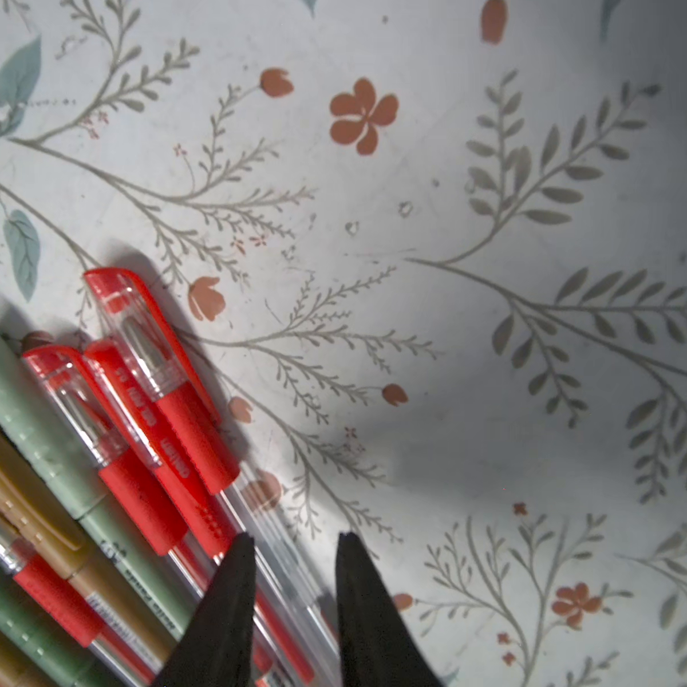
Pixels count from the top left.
Straight-line distance, gripper fingertips to the red grip near (52, 592)?

Close to 7.8 cm.

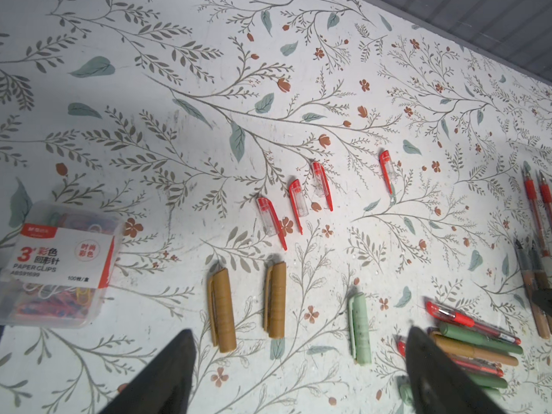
Straight-line distance, gripper fingertips to the green pen near (356, 303)?

Close to 16.8 cm.

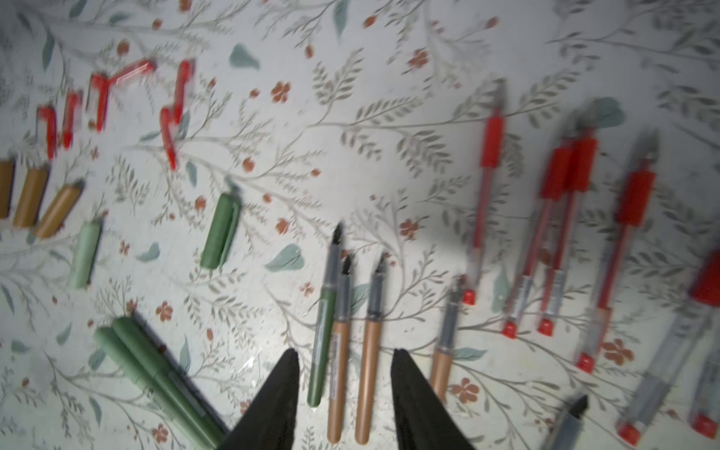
Straight-line distance, gripper fingertips to the olive-green pen near (328, 291)?

Close to 8.5 cm.

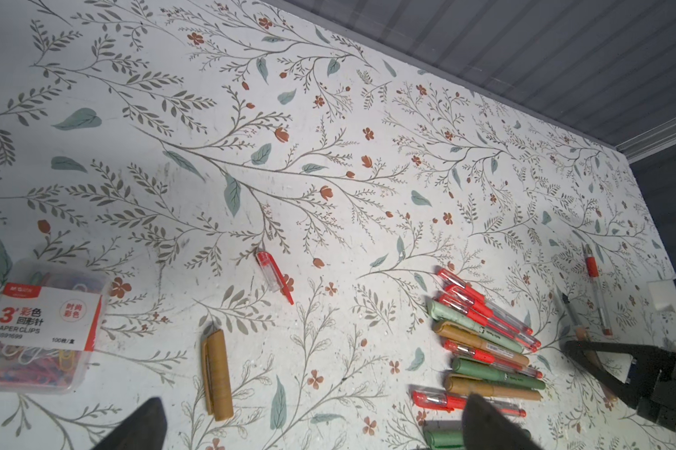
Straight-line distance, gripper fingertips to the red label near (16, 290)?

Close to 19.2 cm.

